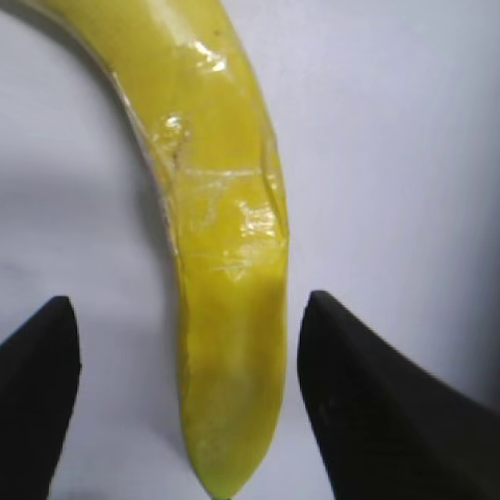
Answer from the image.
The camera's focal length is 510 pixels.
How far should the end effector advance along its axis to be level with the banana seen at [221, 209] (centimeters)? Answer: 1.1
In the gripper's own frame, where vertically is the banana seen at [221, 209] compared with the gripper's line of pointing (centimeters)? Answer: up 2.8
How far must the arm move sideways so the gripper is aligned with the banana seen at [221, 209] (centimeters)? Answer: right 0.7
